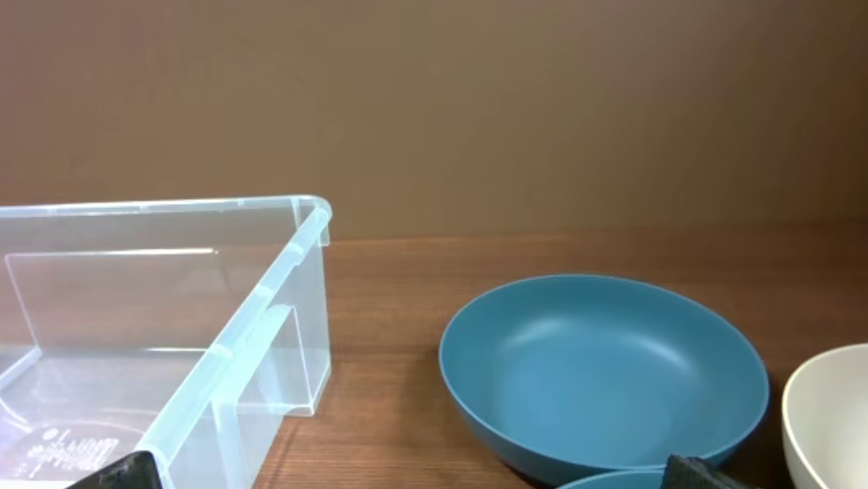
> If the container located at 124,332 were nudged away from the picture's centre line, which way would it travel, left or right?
left
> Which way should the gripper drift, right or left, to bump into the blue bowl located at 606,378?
right
